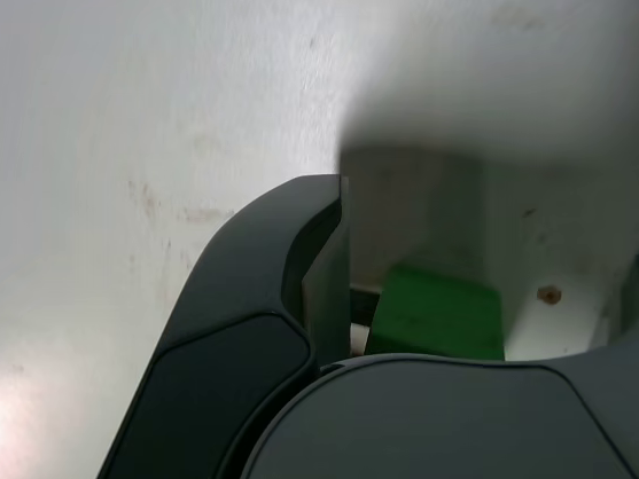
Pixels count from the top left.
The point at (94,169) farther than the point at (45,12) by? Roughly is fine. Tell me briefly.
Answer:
Relative to the point at (45,12), the point at (94,169) is further back by 27mm.
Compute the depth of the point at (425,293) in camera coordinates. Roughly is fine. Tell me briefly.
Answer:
Measured from the camera, the point at (425,293) is 149mm away.
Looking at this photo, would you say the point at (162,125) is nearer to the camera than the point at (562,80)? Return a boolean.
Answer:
false
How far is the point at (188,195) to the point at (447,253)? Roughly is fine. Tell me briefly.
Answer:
The distance from the point at (188,195) to the point at (447,253) is 98mm.
